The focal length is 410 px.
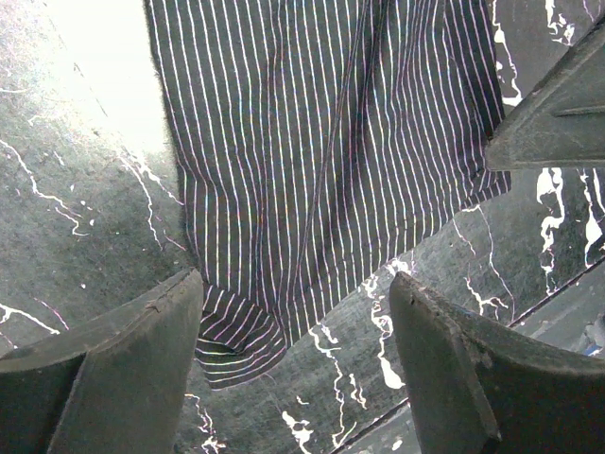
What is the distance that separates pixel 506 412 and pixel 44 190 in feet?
0.599

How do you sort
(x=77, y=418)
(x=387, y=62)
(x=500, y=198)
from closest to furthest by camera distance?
(x=77, y=418) → (x=387, y=62) → (x=500, y=198)

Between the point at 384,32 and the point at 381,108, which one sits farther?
the point at 381,108

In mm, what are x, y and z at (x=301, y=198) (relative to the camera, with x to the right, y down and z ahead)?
(-1, -15, 209)

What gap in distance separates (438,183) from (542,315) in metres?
0.141

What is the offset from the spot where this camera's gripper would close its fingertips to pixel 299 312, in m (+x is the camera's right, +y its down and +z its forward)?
(0.001, 0.025, 0.064)

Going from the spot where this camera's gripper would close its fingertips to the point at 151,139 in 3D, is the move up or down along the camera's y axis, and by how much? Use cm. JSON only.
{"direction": "up", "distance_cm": 5.8}

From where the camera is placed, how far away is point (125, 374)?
0.276ft

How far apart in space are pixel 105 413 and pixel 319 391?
17.8 cm

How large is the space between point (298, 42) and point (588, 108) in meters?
0.127

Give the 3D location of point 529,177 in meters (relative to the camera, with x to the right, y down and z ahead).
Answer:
(0.145, -0.032, 0.259)

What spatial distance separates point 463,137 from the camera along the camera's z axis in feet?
0.751

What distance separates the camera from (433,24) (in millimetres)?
214

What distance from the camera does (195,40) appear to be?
18.0cm

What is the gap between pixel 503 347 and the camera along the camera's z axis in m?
0.078

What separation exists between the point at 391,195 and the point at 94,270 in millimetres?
153

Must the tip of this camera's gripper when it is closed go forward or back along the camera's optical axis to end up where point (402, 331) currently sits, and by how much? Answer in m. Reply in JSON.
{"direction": "back", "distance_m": 0.018}

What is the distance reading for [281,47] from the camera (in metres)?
0.192

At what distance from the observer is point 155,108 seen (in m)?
0.180

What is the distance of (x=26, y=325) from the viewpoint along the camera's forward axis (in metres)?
0.178

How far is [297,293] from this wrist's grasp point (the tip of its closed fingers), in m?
0.068

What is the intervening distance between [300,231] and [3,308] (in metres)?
0.138

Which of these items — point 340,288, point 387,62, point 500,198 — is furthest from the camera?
point 500,198

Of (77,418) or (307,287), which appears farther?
(307,287)

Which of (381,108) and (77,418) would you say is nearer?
(77,418)

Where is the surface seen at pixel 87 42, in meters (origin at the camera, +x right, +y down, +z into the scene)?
(-0.088, -0.076, 0.166)

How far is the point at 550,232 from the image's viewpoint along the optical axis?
27.4 centimetres
